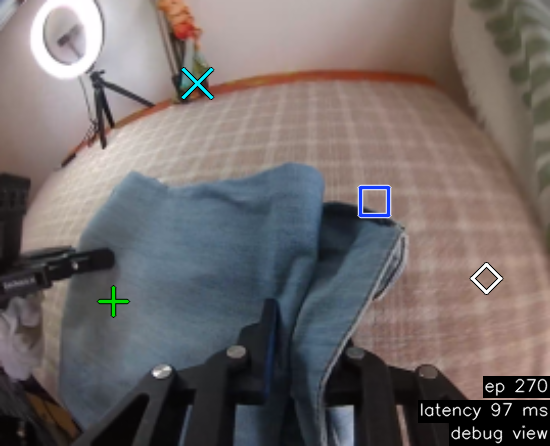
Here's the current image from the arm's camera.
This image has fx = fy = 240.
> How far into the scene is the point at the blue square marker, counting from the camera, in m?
0.217
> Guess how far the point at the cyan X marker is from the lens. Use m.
0.435
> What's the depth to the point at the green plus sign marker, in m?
0.174
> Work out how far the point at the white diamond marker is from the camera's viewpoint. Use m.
0.148
